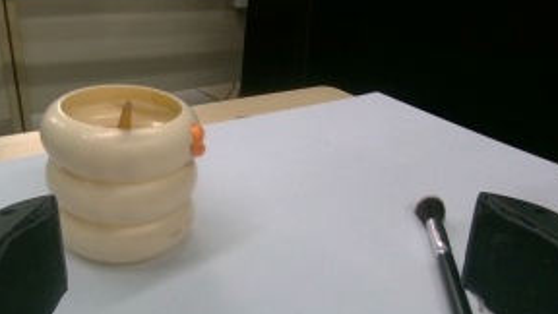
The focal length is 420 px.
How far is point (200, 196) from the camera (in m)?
0.373
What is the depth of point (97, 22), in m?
1.488
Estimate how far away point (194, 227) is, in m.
0.334
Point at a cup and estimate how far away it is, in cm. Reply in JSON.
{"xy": [121, 175], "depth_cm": 24.8}
